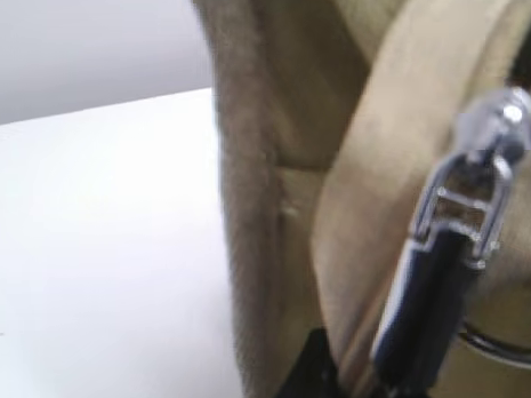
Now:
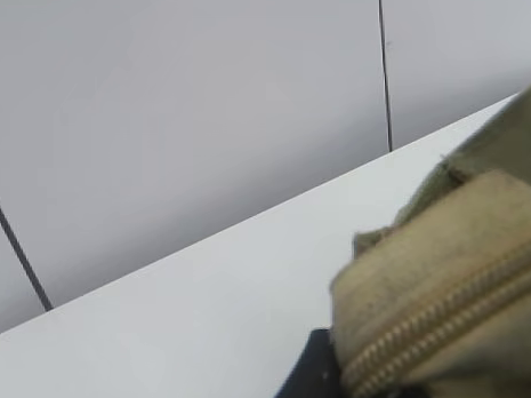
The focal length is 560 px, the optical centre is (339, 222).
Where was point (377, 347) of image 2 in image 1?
moved
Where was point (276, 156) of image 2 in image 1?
[133, 46]
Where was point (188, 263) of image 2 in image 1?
out of view
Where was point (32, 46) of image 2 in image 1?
out of view
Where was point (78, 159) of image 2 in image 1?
out of view
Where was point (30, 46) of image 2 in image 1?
out of view
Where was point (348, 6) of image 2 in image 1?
out of view
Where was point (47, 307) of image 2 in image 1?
out of view
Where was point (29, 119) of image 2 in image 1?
out of view
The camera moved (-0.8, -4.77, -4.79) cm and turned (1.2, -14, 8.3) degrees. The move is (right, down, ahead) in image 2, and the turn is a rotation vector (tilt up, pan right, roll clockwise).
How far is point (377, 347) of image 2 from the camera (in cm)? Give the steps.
Same point in image 1: it moved, so can't triangulate
Depth ≈ 9.3 cm
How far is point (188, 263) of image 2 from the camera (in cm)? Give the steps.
Same point in image 1: out of view, so can't triangulate
Depth ≈ 43.9 cm
